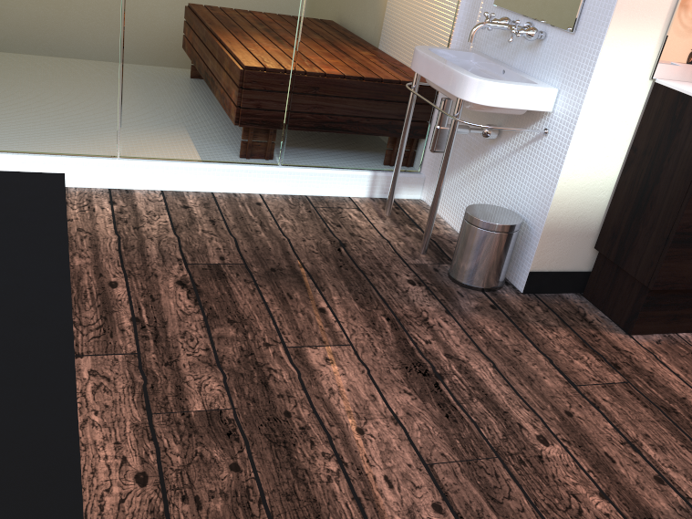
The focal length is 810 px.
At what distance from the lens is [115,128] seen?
3353 millimetres

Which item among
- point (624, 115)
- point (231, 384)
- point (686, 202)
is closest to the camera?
point (231, 384)

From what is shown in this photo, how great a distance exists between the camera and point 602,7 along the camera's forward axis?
2654 mm

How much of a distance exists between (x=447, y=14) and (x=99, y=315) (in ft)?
6.64

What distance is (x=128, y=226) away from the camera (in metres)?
3.10

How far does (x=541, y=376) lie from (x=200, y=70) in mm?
1855

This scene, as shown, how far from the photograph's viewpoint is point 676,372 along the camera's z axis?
2.65 metres

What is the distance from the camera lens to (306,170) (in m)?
3.67

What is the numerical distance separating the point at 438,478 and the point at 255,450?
1.50 feet

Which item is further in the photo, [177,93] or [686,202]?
[177,93]

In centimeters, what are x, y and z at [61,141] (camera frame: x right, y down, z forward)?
(-114, -47, 332)

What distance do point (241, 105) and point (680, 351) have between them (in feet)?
6.59

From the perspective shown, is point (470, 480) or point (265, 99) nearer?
point (470, 480)

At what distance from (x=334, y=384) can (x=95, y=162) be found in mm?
1641

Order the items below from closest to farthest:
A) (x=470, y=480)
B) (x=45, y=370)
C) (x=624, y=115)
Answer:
1. (x=45, y=370)
2. (x=470, y=480)
3. (x=624, y=115)

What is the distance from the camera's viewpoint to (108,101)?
3.30 metres

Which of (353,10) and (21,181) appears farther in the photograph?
(353,10)

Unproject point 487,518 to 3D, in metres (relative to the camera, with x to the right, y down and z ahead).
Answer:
(0.33, 0.61, 1.87)

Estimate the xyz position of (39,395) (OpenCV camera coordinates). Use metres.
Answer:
(-0.28, 0.13, 0.75)

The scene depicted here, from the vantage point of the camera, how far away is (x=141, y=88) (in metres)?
3.31

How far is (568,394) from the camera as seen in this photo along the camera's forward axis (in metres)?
2.42

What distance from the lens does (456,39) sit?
3.59 m

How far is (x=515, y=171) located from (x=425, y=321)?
2.57 feet
